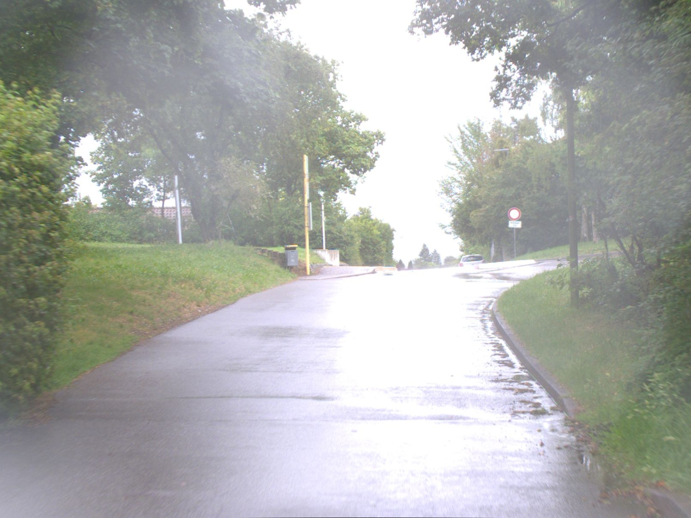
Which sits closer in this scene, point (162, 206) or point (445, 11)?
point (445, 11)

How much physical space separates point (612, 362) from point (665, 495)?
6839 mm

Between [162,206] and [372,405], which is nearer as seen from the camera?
[372,405]

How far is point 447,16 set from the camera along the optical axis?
58.8 feet

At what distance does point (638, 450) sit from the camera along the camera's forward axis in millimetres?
9802

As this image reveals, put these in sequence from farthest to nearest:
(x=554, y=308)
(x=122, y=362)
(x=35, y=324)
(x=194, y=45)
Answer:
(x=194, y=45) > (x=554, y=308) > (x=122, y=362) > (x=35, y=324)

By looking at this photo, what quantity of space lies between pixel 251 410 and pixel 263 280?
21.5m

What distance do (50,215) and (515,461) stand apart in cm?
401

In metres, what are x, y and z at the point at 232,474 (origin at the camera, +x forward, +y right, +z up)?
(9.13, -0.70, -1.32)

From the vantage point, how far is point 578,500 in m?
8.32

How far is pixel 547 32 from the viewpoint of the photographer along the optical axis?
19.7 metres

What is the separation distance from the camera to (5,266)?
34.9ft

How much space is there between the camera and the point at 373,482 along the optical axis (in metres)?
8.95

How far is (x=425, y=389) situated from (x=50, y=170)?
415cm

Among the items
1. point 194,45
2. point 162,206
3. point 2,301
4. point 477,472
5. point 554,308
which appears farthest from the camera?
point 162,206

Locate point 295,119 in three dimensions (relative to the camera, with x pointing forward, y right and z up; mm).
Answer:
(42754, -1457, 4008)

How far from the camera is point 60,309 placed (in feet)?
39.6

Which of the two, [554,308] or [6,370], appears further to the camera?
[554,308]

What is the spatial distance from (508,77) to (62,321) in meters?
8.83

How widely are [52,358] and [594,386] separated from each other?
15.5ft

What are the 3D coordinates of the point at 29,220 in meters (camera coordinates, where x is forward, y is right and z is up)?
(11.17, -2.38, 0.29)

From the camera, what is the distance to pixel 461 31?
17.8m

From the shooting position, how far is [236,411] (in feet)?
40.6
